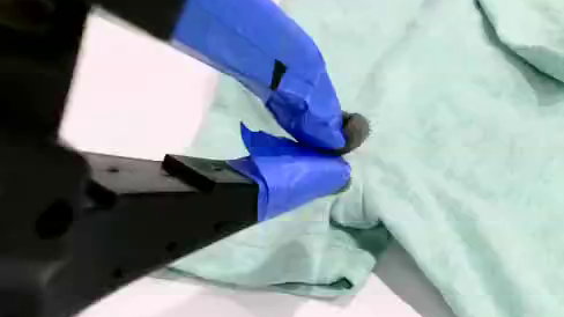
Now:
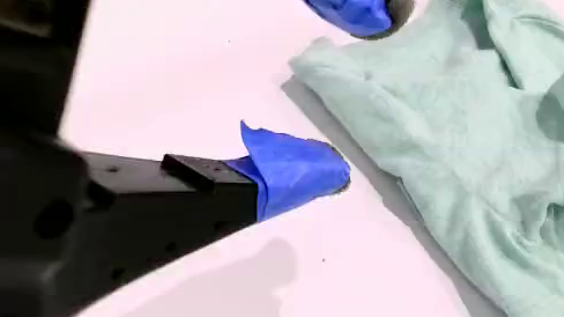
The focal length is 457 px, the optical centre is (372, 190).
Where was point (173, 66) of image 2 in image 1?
[130, 75]
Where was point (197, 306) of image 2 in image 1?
[171, 293]
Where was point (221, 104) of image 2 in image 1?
[179, 109]
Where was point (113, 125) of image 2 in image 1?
[76, 135]
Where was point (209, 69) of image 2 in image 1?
[165, 77]
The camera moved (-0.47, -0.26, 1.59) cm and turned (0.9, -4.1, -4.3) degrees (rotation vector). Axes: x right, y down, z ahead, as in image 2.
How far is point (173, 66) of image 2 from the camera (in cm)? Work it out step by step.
Same point in image 1: (130, 75)
Lens distortion: small
Corrected for the turn = (130, 75) rotated by (-0.9, 4.1, 4.3) degrees = (180, 70)
Parallax in x = 180 - 173 = 7 px, too small to triangulate
Depth by eye ≈ 17.1 cm
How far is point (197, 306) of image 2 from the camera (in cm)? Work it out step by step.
Same point in image 1: (171, 293)
Lens distortion: small
Corrected for the turn = (171, 293) rotated by (-0.9, 4.1, 4.3) degrees = (201, 284)
Parallax in y = 284 - 306 = -22 px
Pixels from centre = 284 - 190 = 94 px
Depth = (focal length * move down - pixels from centre * move ahead) / parallax = (457 * (-0.26) - 94 * 1.59) / (-22) = (-118.82 - 149.46) / (-22) = -268.28 / (-22) = 12.2 cm
